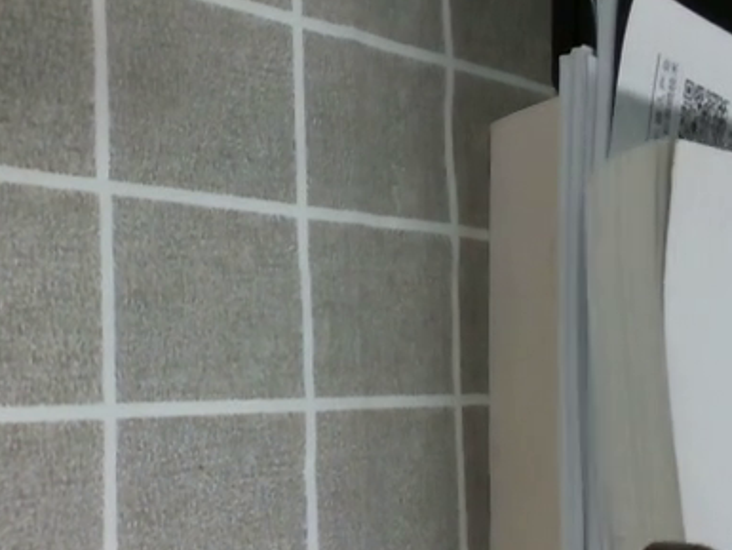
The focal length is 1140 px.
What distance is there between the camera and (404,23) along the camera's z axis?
282mm

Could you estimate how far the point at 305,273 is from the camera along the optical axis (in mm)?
249

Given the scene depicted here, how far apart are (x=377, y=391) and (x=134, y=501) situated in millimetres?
71

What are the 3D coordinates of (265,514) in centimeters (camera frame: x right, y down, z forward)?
(-2.1, 4.9, 23.3)

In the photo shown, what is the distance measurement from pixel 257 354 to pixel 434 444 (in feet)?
0.196

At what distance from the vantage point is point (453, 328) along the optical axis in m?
0.285

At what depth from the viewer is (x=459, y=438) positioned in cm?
28.1

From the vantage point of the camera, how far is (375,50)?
10.74 inches

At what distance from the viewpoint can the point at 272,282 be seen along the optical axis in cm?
24.2

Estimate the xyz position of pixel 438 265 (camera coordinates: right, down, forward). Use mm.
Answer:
(18, -2, 283)

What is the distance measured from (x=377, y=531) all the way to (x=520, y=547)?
0.041 metres

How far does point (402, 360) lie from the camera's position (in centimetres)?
27.0

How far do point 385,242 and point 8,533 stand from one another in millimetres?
114

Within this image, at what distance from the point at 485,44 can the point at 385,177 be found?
57mm

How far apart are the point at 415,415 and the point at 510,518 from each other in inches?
1.43

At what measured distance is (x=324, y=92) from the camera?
0.848 feet

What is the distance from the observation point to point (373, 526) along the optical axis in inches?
10.09

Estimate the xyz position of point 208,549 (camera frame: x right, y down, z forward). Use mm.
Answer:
(-31, 54, 221)
